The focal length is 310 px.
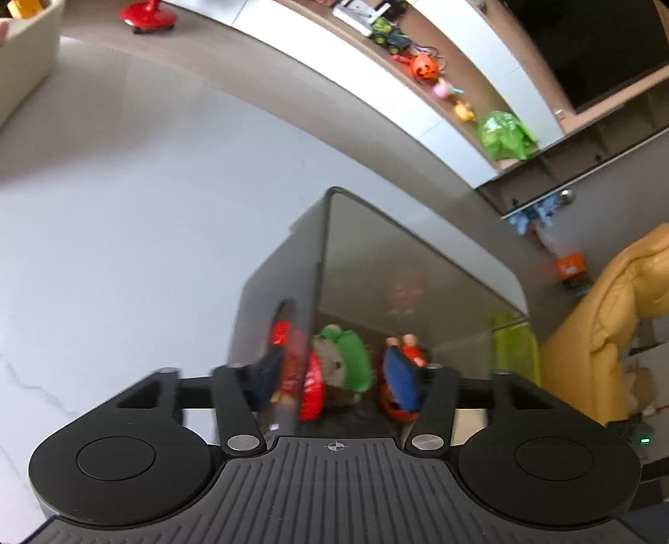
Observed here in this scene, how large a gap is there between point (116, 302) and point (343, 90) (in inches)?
63.89

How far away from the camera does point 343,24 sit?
117.5 centimetres

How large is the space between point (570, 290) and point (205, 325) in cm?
415.9

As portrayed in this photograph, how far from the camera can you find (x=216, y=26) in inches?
40.68

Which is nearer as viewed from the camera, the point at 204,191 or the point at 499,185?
the point at 204,191

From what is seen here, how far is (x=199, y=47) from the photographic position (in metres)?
0.935

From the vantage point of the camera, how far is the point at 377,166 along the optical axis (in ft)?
4.464

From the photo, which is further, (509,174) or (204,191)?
(509,174)

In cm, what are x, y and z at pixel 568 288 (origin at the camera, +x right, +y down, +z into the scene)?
(283.2, 14.0, 301.8)

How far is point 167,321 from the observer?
0.221 meters

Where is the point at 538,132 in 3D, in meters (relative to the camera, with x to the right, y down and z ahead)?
(1.260, -0.898, 1.476)

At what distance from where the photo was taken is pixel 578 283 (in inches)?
116.38

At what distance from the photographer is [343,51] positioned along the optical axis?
122.2cm

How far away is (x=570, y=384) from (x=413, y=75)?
1.634 meters

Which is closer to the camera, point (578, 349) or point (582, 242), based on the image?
point (578, 349)

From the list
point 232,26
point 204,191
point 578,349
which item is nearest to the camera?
point 204,191

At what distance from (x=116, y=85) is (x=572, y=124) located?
2.198m

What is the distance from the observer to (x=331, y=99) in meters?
1.344

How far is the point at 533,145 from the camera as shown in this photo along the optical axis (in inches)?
61.83

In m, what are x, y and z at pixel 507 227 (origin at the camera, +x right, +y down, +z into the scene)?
(1.407, -0.402, 2.243)

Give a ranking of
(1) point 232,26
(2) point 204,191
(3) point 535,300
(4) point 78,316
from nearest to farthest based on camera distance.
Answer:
1. (4) point 78,316
2. (2) point 204,191
3. (1) point 232,26
4. (3) point 535,300

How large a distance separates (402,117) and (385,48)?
1.371 ft

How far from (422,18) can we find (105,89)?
5.664ft
